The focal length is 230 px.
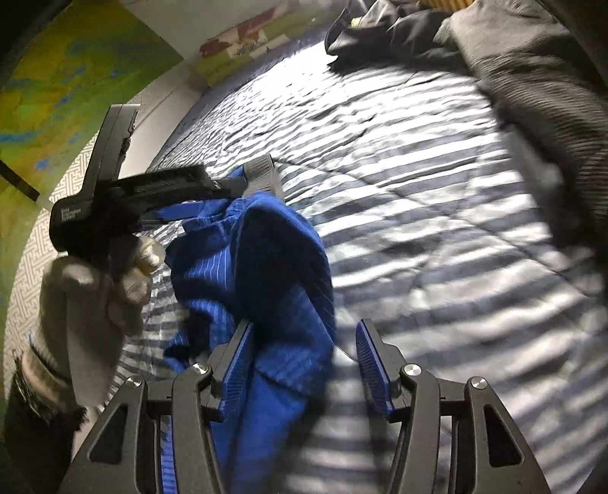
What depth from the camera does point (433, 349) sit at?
0.098 metres

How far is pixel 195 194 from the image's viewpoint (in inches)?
6.10

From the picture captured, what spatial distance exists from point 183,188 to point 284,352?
126 millimetres

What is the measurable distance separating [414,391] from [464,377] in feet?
0.161

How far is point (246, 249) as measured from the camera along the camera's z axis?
10.9cm

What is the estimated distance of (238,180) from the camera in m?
0.216

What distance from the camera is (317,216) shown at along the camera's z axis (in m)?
0.174

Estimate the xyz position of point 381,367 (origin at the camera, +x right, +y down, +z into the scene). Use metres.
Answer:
(0.028, 0.038, 0.076)

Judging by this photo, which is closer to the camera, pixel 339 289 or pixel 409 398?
pixel 409 398

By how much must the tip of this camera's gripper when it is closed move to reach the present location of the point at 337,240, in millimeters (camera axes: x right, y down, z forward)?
(21, -52, 26)

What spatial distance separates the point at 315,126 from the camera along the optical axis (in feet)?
0.748

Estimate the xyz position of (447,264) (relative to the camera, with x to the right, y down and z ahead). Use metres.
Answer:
(0.078, 0.001, 0.111)

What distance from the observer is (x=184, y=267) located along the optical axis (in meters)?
0.152

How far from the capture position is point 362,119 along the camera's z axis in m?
0.195

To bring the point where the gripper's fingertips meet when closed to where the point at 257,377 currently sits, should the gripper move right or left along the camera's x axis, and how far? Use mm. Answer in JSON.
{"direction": "left", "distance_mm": 26}

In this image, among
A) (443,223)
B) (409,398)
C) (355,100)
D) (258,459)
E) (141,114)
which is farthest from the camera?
(141,114)

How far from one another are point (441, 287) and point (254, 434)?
0.127 meters

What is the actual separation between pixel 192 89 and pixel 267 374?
1890 millimetres

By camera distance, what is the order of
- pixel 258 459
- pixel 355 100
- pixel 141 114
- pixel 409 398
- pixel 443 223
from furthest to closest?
pixel 141 114
pixel 355 100
pixel 443 223
pixel 258 459
pixel 409 398

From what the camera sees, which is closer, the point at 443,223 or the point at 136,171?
the point at 443,223

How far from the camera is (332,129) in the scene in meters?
0.211

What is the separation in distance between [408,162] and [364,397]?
0.158 meters

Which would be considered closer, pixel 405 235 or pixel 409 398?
pixel 409 398

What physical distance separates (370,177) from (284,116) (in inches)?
7.86

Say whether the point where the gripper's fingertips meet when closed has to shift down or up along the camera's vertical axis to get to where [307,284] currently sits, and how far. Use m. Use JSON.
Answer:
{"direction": "up", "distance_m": 0.026}

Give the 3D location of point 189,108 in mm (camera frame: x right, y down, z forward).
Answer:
(-793, -1063, 1194)

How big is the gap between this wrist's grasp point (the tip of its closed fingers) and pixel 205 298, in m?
0.068
